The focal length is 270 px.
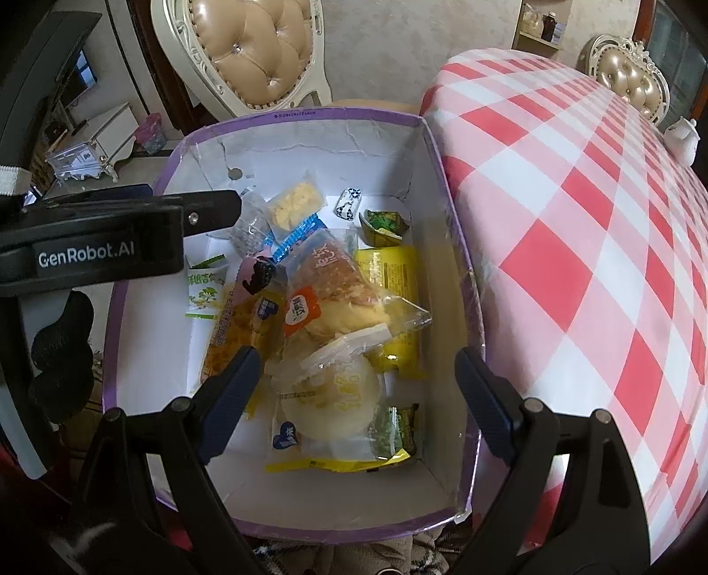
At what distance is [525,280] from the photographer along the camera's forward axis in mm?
119

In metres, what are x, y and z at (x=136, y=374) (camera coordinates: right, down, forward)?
(-0.187, 0.082, 0.163)

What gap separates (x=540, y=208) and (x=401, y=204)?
17.8cm

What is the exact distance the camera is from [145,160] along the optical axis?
1.524 metres

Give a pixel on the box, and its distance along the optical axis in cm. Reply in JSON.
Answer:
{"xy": [310, 117], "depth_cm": 22.6}

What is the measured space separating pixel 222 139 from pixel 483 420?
0.304 meters

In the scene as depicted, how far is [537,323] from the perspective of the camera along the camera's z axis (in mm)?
109

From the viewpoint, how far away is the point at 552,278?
119 mm

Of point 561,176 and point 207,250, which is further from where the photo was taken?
point 207,250

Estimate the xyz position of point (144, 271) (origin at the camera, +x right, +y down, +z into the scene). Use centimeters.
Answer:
(-8.7, -0.3, 8.7)

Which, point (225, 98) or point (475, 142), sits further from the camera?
point (225, 98)

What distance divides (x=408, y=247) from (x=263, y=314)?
5.92 inches

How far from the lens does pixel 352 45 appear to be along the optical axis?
0.777 m

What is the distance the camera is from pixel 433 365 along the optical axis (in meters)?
0.194

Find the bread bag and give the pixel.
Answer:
[350,297]

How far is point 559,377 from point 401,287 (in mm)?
165

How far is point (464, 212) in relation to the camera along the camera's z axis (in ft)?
0.507

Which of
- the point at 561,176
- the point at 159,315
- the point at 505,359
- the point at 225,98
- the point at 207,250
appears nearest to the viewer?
the point at 505,359

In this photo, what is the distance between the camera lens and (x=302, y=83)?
64.2 centimetres
